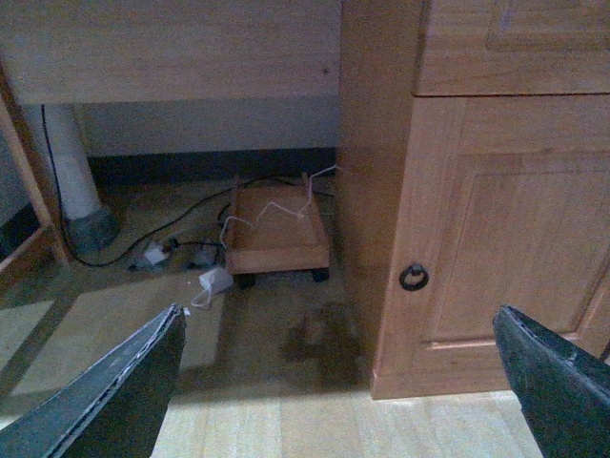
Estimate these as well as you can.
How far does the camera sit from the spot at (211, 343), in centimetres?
81.8 centimetres
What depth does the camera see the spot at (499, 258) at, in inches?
21.0 inches
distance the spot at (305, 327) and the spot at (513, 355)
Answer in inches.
30.9 inches
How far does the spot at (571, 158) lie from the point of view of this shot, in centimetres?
46.0 centimetres
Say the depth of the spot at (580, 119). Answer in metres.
0.427 metres
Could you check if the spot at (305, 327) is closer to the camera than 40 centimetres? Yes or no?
No
